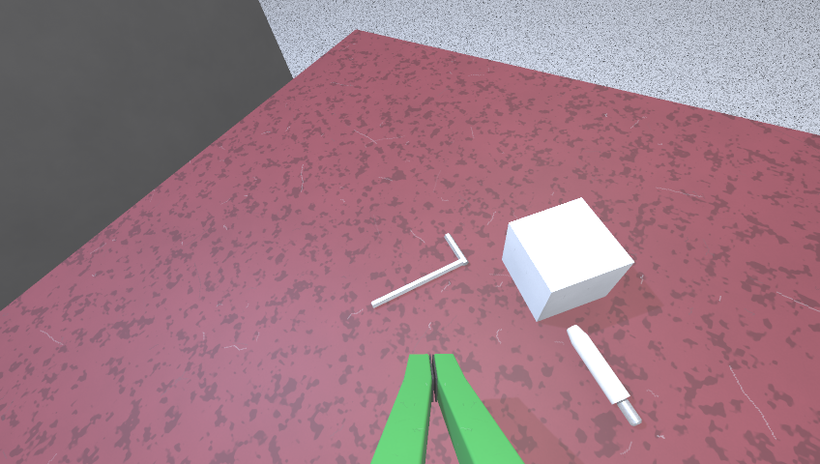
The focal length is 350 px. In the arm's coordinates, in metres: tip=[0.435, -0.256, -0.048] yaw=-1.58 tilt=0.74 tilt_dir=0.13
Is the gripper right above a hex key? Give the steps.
Hex key: pixel (428, 276)
Where the gripper would land if it went straight down: (438, 385)
Error right in the picture ≈ -0.003 m
Error up in the picture ≈ 0.063 m
Picture right, in the arm's axes = (cos(yaw), sin(yaw)) = (cos(-1.58), sin(-1.58)) = (-0.009, -1.000)
Picture up, in the arm's axes = (-sin(yaw), cos(yaw)) = (1.000, -0.009)
Move = error right * picture right + error up * picture up = -0.003 * (-0.009, -1.000) + 0.063 * (1.000, -0.009) = (0.063, 0.002) m
Target = tip + move = (0.435, -0.256) + (0.063, 0.002) = (0.498, -0.254) m
Distance to move = sqrt(0.063^2 + 0.002^2) = 0.063 m
Lined up (within 0.02 m)? 0.063 >= 0.02, so no
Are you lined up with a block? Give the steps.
Block: pixel (563, 258)
Where the gripper would land if it went straight down: (438, 385)
Error right in the picture ≈ 0.067 m
Error up in the picture ≈ 0.049 m
Picture right, in the arm's axes = (cos(yaw), sin(yaw)) = (cos(-1.58), sin(-1.58)) = (-0.009, -1.000)
Picture up, in the arm's axes = (-sin(yaw), cos(yaw)) = (1.000, -0.009)
Move = error right * picture right + error up * picture up = 0.067 * (-0.009, -1.000) + 0.049 * (1.000, -0.009) = (0.048, -0.067) m
Target = tip + move = (0.435, -0.256) + (0.048, -0.067) = (0.483, -0.323) m
Distance to move = sqrt(0.048^2 + (-0.067)^2) = 0.082 m
Lined up (within 0.02 m)? 0.082 >= 0.02, so no
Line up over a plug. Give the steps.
Plug: pixel (602, 373)
Where the gripper would land if it went straight down: (438, 385)
Error right in the picture ≈ 0.081 m
Error up in the picture ≈ 0.002 m
Picture right, in the arm's axes = (cos(yaw), sin(yaw)) = (cos(-1.58), sin(-1.58)) = (-0.009, -1.000)
Picture up, in the arm's axes = (-sin(yaw), cos(yaw)) = (1.000, -0.009)
Move = error right * picture right + error up * picture up = 0.081 * (-0.009, -1.000) + 0.002 * (1.000, -0.009) = (0.001, -0.081) m
Target = tip + move = (0.435, -0.256) + (0.001, -0.081) = (0.436, -0.337) m
Distance to move = sqrt(0.001^2 + (-0.081)^2) = 0.081 m
Already lined up (within 0.02 m)? 0.081 >= 0.02, so no
